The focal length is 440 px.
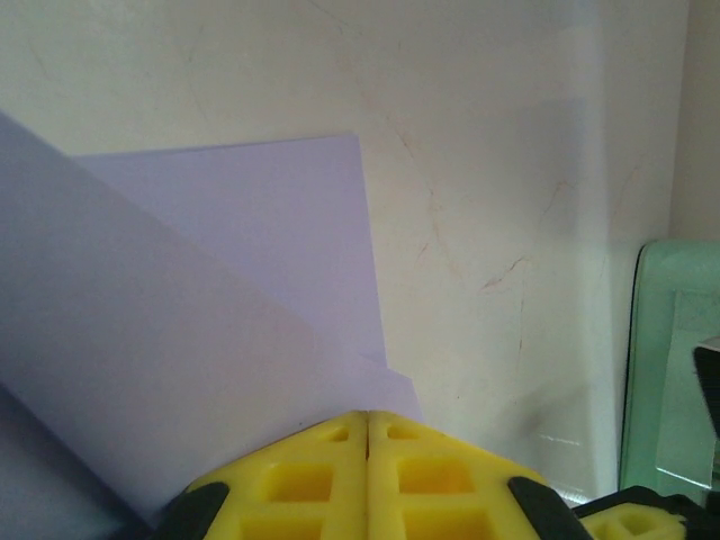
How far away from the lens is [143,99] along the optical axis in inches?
2.41

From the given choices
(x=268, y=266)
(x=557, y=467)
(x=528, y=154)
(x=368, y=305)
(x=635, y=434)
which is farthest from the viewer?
(x=635, y=434)

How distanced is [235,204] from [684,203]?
663 millimetres

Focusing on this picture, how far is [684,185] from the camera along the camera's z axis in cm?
56.4

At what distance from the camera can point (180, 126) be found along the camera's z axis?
0.215 feet

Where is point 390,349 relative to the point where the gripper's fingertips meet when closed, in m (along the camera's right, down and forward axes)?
(0.006, -0.015, 0.017)

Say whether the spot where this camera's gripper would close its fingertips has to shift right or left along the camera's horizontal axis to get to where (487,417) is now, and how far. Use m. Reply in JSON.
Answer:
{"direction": "right", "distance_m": 0.044}

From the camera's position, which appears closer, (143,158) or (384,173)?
(143,158)

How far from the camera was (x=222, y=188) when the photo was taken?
72 mm

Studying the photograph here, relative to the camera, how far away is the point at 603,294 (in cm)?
28.4

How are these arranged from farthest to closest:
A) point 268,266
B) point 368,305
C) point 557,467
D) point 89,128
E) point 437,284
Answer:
point 557,467
point 437,284
point 368,305
point 268,266
point 89,128

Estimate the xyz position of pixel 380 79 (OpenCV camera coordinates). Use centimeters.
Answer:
(0.5, -4.3, 10.0)

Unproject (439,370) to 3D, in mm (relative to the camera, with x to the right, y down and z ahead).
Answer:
(23, 30, 129)

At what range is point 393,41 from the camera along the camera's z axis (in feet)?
0.335

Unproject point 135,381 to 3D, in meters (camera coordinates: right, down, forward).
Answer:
(-0.032, 0.016, 0.063)

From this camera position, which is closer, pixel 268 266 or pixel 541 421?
pixel 268 266

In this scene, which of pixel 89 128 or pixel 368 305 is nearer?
pixel 89 128

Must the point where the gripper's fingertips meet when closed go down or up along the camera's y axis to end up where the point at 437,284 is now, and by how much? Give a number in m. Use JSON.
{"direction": "up", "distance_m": 0.031}

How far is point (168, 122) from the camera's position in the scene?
64 millimetres

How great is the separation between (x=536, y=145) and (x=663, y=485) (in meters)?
0.329

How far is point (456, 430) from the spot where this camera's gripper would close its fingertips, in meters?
0.057

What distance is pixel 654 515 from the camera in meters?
0.153

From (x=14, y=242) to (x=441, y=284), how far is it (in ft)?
0.325

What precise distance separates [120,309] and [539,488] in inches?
2.49

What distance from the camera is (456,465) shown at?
7.0 centimetres

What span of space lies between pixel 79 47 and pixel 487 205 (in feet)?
0.390

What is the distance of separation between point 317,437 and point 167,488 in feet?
0.082
